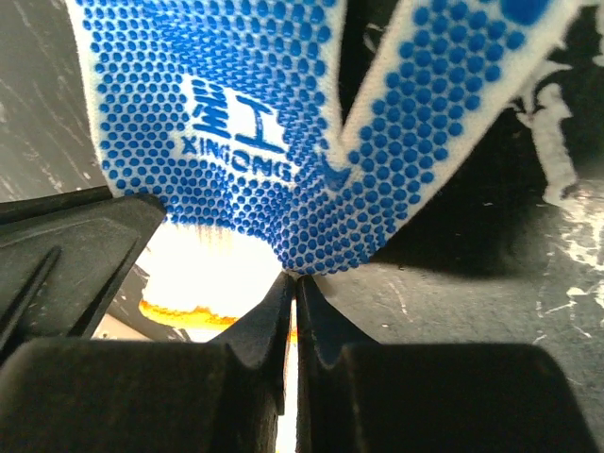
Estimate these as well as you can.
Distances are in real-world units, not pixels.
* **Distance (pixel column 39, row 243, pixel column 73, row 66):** 10 cm
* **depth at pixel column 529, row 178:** 9 cm
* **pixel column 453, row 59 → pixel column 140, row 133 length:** 10 cm
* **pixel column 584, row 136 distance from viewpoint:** 8 cm
